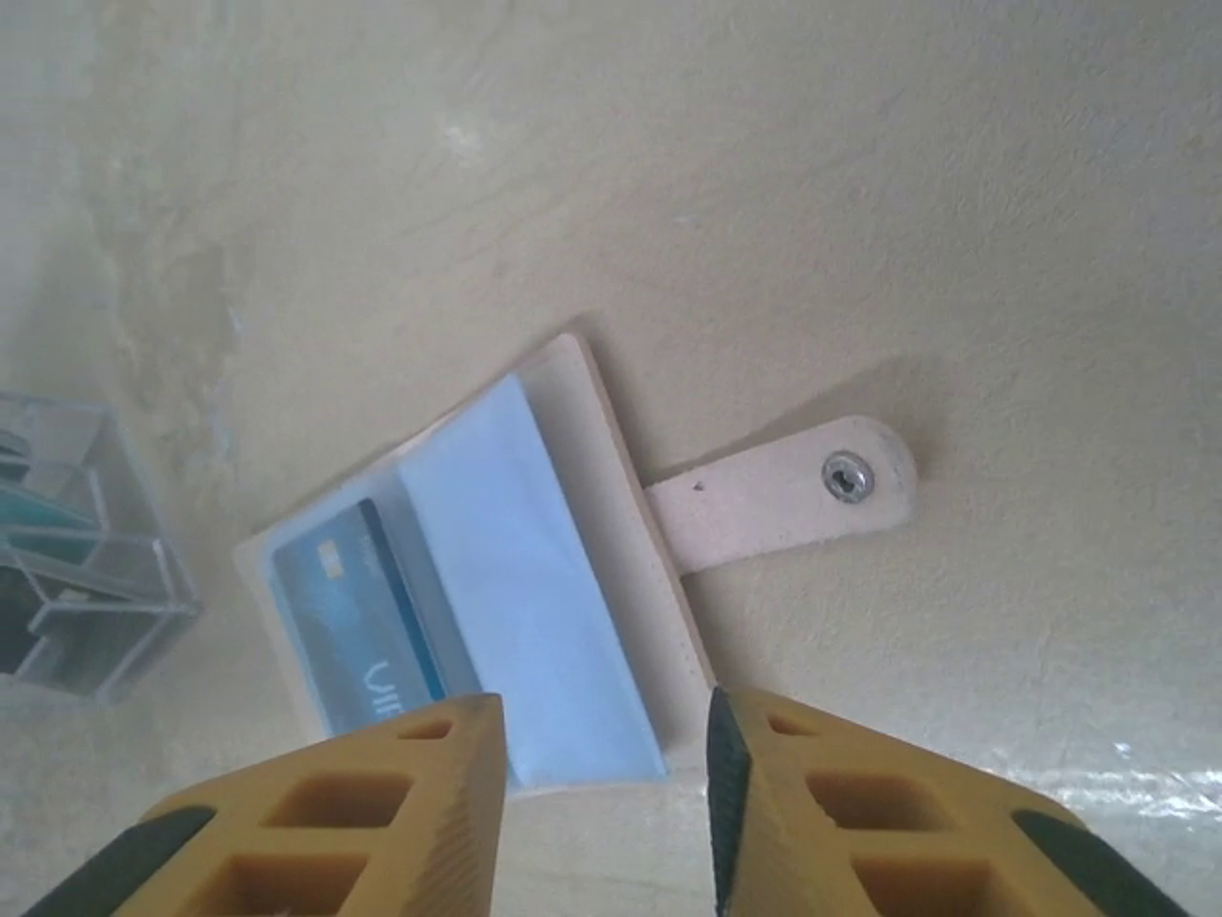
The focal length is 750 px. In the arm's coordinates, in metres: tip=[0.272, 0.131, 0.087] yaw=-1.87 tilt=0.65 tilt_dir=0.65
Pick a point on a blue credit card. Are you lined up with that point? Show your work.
Blue credit card: pixel (337, 581)
Spot straight below the gripper: (806, 581)
Error right in the picture ≈ -0.141 m
Error up in the picture ≈ -0.019 m
Picture right, in the arm's axes = (cos(yaw), sin(yaw)) = (cos(-1.87), sin(-1.87)) = (-0.295, -0.956)
Picture up, in the arm's axes = (-sin(yaw), cos(yaw)) = (0.956, -0.295)
Move = error right · picture right + error up · picture up = -0.141 · (-0.295, -0.956) + (-0.019) · (0.956, -0.295) = (0.023, 0.140) m
Target = tip + move = (0.272, 0.131) + (0.023, 0.140) = (0.295, 0.271) m
Distance to move = √(0.023² + 0.140²) = 0.142 m
Lined up (within 0.02 m)? 0.142 ≥ 0.02, so no
